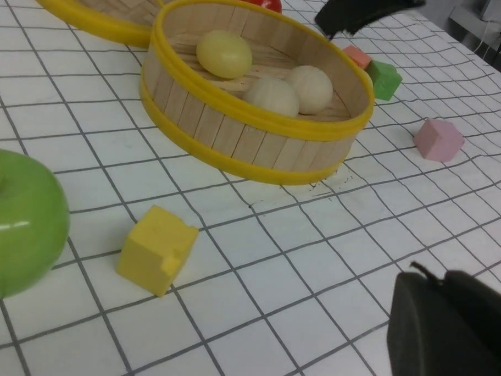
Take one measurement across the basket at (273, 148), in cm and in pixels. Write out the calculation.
Real span ≈ 19.6 cm
Edges: (147, 52), (357, 133)
Span in the image = √((357 - 147)² + (133 - 52)²) = 225 px
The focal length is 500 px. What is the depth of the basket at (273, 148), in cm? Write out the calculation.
Distance = focal length · real span / span in the image = 500 · 19.6 / 225 = 43.6 cm
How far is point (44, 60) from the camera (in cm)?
44.3
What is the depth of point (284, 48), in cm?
56.2
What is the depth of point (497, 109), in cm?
74.3
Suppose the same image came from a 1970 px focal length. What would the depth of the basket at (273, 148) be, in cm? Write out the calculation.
Distance = focal length · real span / span in the image = 1970 · 19.6 / 225 = 171.6 cm
